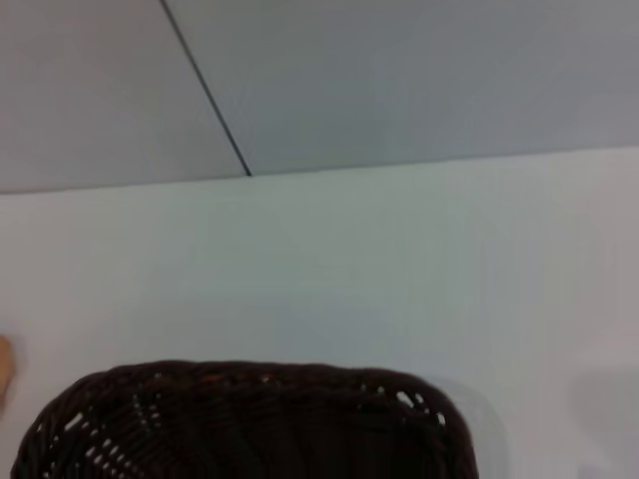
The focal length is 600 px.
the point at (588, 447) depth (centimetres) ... 31.2
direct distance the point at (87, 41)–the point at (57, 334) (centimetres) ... 20.4
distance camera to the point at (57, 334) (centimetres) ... 43.6
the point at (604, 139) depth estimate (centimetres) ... 41.1
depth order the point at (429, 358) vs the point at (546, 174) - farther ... point at (546, 174)
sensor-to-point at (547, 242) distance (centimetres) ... 38.9
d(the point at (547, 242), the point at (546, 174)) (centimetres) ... 5.7
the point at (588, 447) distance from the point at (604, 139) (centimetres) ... 20.8
